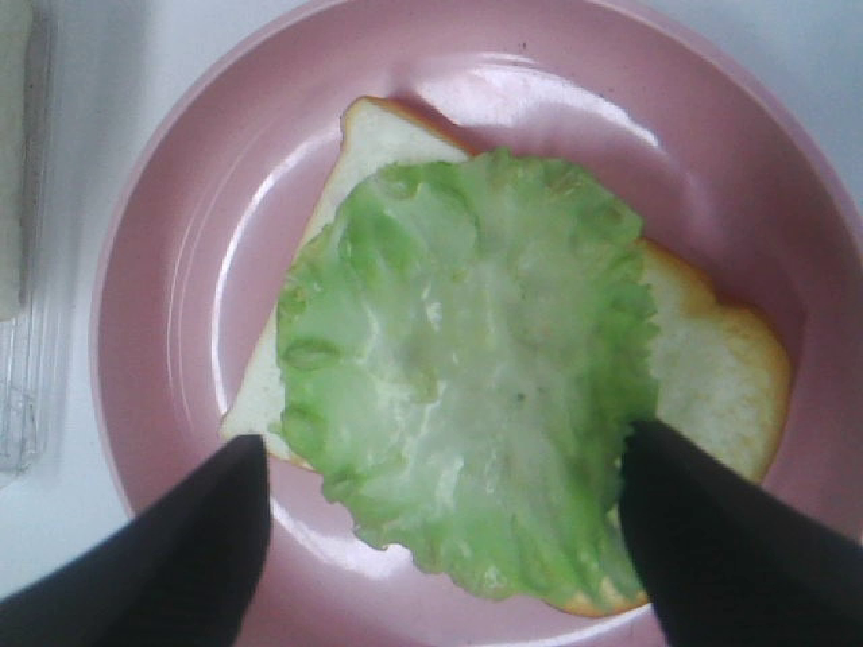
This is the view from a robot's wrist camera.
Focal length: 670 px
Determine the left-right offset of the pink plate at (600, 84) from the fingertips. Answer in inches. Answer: Should be 1.8 in right.
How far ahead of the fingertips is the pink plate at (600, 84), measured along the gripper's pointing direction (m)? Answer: The pink plate at (600, 84) is 0.078 m ahead.
